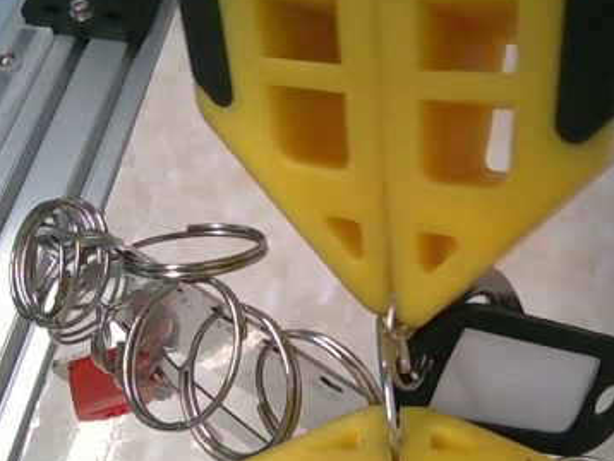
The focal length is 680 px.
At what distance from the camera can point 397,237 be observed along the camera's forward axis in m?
0.081

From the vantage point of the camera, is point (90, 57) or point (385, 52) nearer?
point (385, 52)

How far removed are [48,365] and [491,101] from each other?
0.900 feet

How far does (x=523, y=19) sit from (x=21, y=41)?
1.285 feet

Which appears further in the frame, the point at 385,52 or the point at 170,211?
the point at 170,211

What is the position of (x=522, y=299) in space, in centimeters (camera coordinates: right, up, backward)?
(10.1, -3.2, -31.0)

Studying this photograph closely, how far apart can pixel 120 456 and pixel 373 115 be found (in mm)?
243

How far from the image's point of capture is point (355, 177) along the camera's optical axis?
80 mm

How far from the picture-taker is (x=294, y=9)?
7.8 cm

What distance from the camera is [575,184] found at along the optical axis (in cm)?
6.6

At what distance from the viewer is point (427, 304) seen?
0.084m

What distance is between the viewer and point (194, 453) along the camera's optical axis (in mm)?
280

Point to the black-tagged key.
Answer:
(523, 379)

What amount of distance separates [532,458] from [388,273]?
1.07 inches

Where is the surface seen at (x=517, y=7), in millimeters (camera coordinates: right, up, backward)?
(20, 22, -63)

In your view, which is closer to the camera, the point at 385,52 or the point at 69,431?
the point at 385,52

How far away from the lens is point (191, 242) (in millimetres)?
328

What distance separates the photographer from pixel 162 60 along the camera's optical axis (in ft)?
1.274
